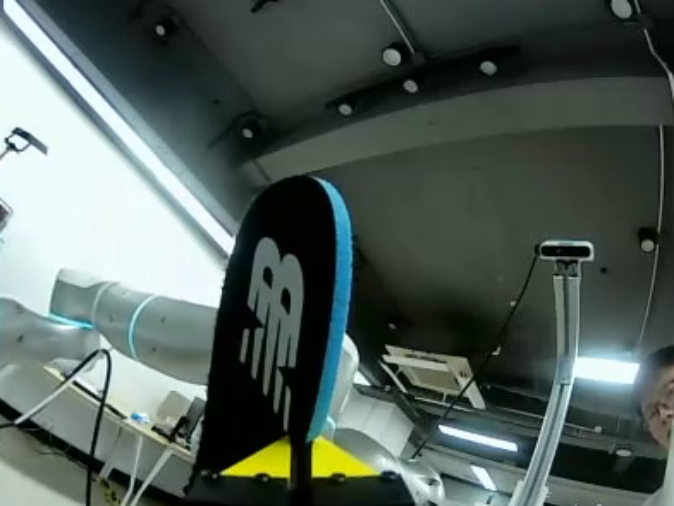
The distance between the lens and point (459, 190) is 2.57 metres.
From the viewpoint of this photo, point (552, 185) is 2.09 metres away.
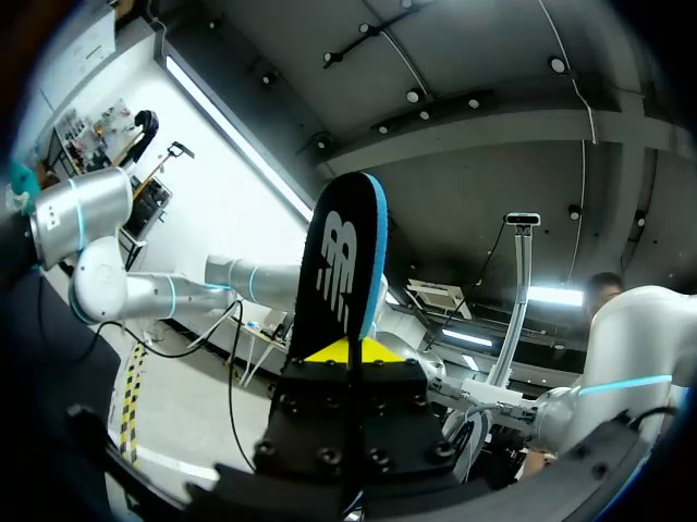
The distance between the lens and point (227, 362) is 2.60 metres.
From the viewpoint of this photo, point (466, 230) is 2.86 metres away.
